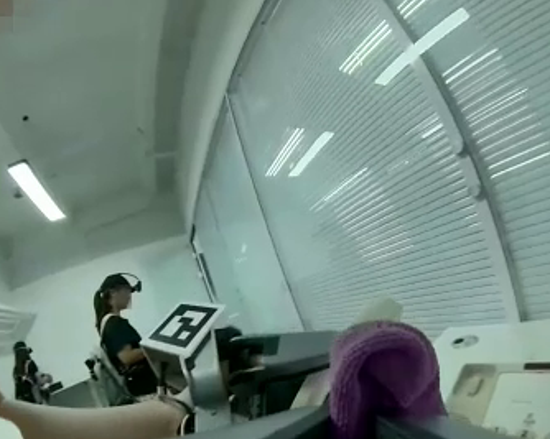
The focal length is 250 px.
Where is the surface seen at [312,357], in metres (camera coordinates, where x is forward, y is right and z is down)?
(0.168, 0.024, 0.103)

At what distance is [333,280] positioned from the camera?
101.0cm

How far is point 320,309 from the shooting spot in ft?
3.766

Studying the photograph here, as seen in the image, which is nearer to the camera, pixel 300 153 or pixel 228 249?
pixel 300 153

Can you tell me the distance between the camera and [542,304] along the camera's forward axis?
318mm

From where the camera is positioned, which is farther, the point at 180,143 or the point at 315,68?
the point at 180,143

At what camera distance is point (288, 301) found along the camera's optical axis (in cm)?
142.1

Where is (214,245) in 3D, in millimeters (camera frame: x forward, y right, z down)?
(2904, -682, 282)

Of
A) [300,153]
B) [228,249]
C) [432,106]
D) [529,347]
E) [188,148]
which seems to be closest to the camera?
[529,347]

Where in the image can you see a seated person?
(124, 323)

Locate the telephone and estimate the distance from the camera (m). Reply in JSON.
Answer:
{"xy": [527, 408], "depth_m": 0.113}

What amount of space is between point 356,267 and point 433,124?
21.50 inches

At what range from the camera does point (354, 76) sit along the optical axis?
75.9cm

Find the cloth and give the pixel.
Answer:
[386,359]

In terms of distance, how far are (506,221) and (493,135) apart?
0.197 meters

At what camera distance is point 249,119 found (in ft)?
4.987

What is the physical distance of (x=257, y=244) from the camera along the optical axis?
1666 millimetres

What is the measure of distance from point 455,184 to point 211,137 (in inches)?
79.26

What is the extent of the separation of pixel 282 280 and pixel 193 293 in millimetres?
3237

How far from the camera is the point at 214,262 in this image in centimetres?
309.9
